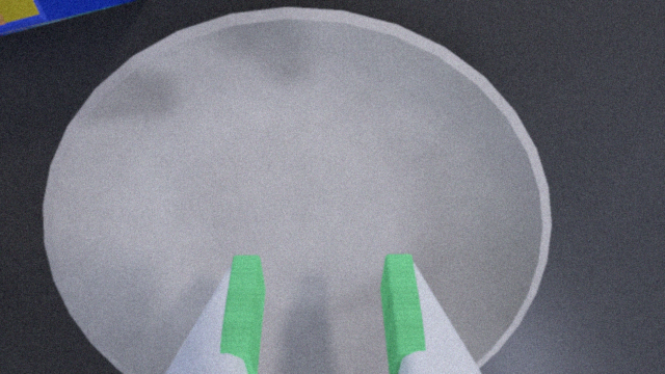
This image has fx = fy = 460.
<question>Judging from the image, how far is the spot at (538, 69) from the bowl @ (294, 188)? Reply in plain English.</question>
<answer>roughly 10.3 centimetres</answer>
<question>Determine whether the bowl @ (294, 188) is positioned farther from the camera than the spot at (250, 71).</question>
<answer>Yes</answer>
<question>Determine whether the spot at (538, 69) is located at a distance greater than 20 centimetres from the camera.</question>
<answer>No</answer>
<question>Using depth, how far is the spot at (402, 175) from the spot at (86, 295)? Reply in plain English.</question>
<answer>Estimated: 12.8 centimetres.</answer>
<question>The spot at (620, 269) nearer to the lens than the spot at (7, 355)?</question>
<answer>Yes</answer>
<question>What depth does the camera see the spot at (78, 277) at? Reply in plain English.</question>
<answer>Looks like 16.6 centimetres.</answer>
<question>Can you tell how far the spot at (402, 175) is from the camera? Reply in plain English.</question>
<answer>18.2 centimetres from the camera.</answer>
